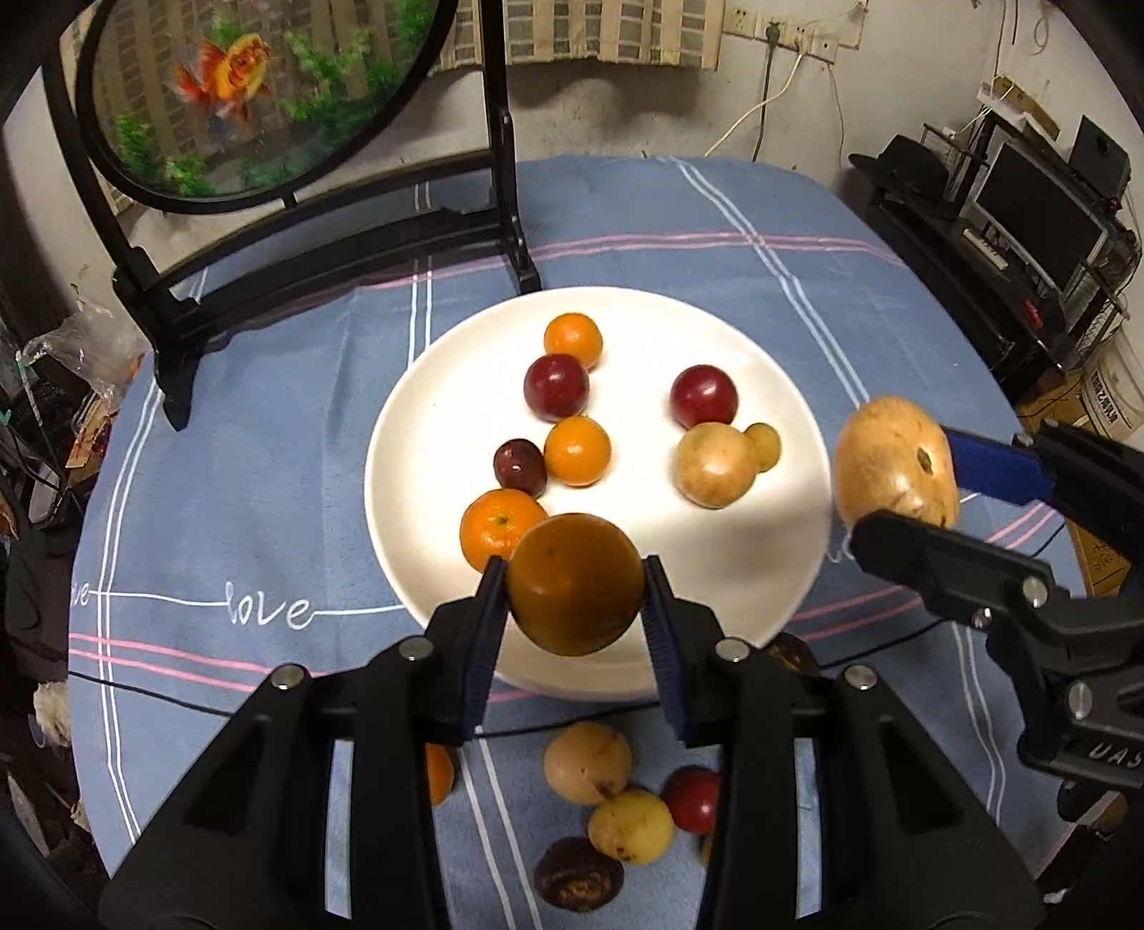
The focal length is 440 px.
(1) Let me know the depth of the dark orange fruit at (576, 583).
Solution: Approximately 10.0 centimetres.
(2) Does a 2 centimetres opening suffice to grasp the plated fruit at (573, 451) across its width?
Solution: No.
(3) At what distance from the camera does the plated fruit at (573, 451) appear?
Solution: Approximately 22.3 centimetres.
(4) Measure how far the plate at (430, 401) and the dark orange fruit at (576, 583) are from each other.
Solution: Approximately 18.9 centimetres.
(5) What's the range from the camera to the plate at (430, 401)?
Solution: Approximately 25.6 centimetres.
